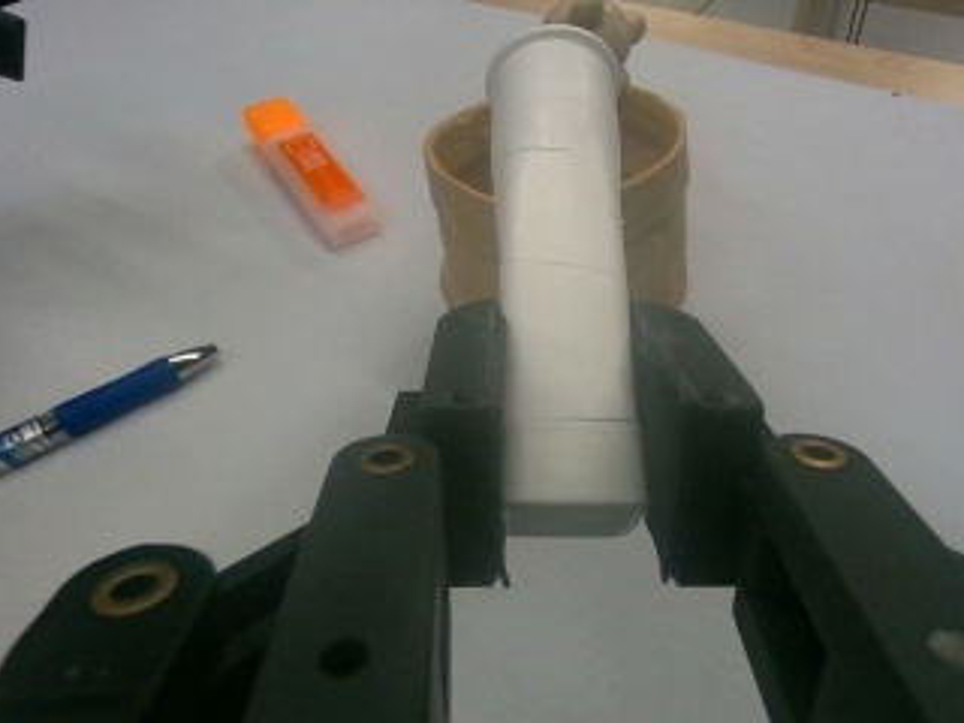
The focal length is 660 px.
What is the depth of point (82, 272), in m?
0.28
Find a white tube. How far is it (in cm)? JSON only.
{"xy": [555, 76], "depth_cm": 10.6}
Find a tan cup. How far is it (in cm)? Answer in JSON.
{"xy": [652, 125], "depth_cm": 20.2}
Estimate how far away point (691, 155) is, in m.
0.32
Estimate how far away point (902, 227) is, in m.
0.28
